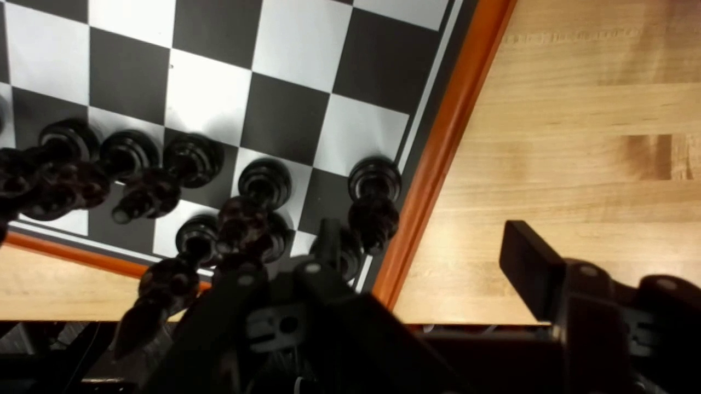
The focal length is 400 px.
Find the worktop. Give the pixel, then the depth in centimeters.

(575,164), 22.0 cm

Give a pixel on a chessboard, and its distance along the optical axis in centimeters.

(452,118), 19.9 cm

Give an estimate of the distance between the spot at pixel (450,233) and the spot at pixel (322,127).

10.2 cm.

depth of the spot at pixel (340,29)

18.3 cm.

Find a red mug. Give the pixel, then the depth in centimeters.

Can't see any red mug.

